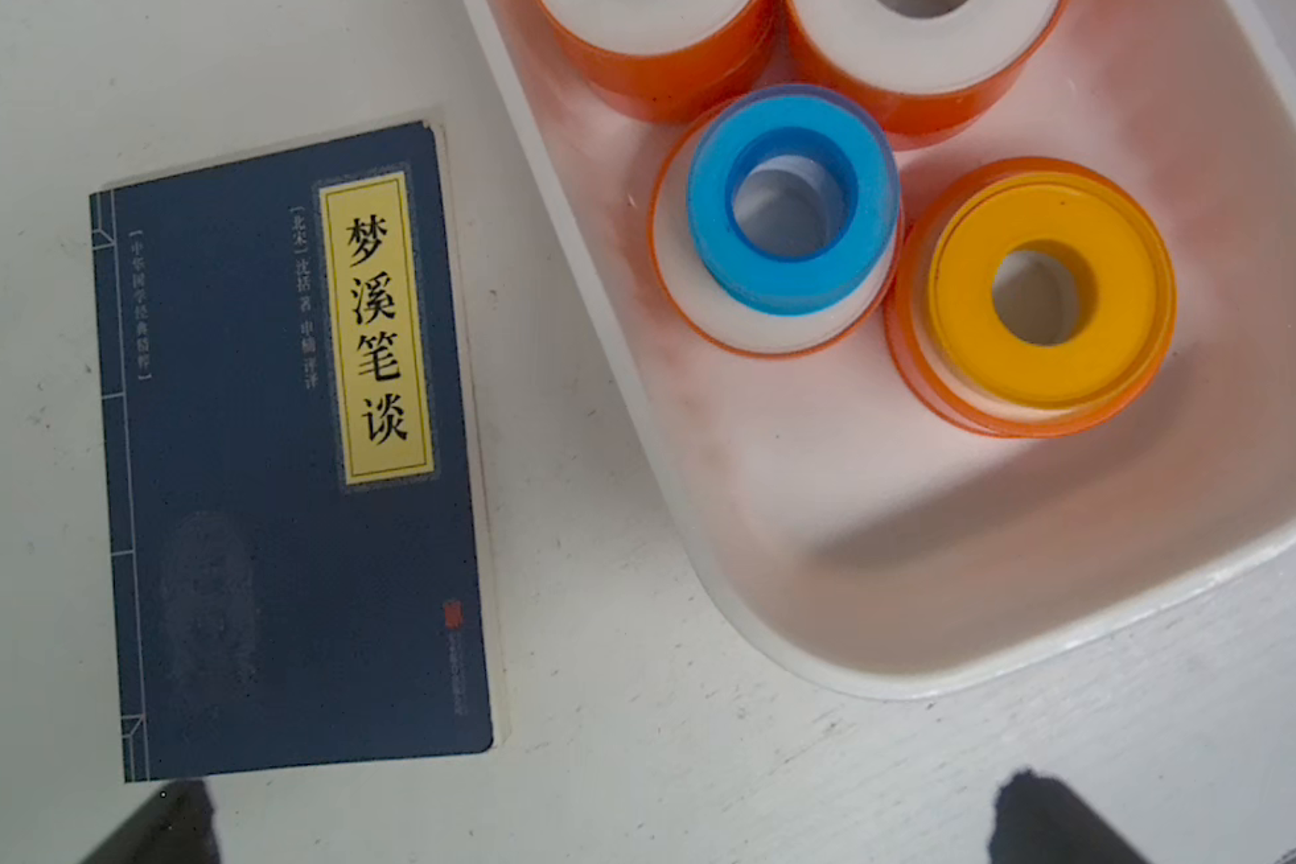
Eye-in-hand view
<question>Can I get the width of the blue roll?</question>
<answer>0.054 meters.</answer>
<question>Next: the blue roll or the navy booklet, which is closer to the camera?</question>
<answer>The blue roll.</answer>
